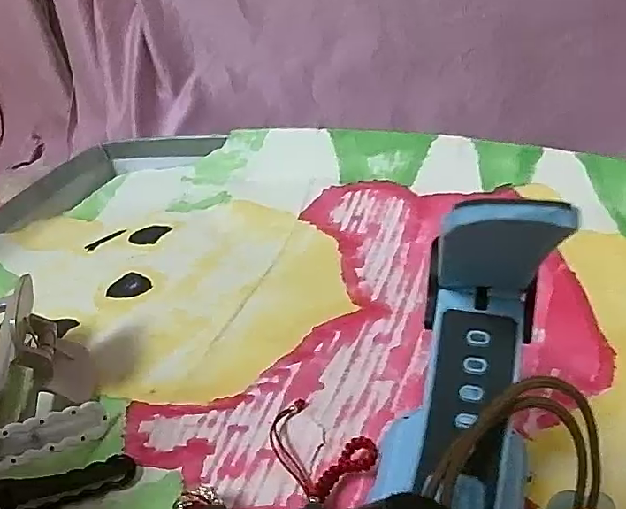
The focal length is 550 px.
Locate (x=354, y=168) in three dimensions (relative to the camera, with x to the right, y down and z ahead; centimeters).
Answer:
(2.2, -4.6, 28.6)

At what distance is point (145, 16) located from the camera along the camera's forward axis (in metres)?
0.842

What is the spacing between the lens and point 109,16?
0.868 metres

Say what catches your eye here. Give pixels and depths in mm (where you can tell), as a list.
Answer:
- blue watch (482, 370): 106 mm
- red cord bracelet (328, 474)
- black hair clip (48, 491): 143 mm

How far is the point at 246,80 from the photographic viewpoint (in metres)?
0.869

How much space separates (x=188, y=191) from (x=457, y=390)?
0.785 feet

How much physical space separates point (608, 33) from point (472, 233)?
2.788 ft

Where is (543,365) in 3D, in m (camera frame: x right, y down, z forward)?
(0.084, 0.036, 0.182)

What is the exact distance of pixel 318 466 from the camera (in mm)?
151

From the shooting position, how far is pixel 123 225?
29.9 cm

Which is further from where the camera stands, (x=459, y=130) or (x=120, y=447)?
(x=459, y=130)

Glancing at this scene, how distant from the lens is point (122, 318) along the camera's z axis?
8.82 inches

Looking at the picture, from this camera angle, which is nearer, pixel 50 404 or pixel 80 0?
pixel 50 404

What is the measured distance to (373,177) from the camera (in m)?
0.281

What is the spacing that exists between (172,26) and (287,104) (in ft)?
0.785

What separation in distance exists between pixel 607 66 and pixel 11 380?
87.7 centimetres

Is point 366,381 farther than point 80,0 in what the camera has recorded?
No

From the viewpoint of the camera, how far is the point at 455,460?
0.311 ft
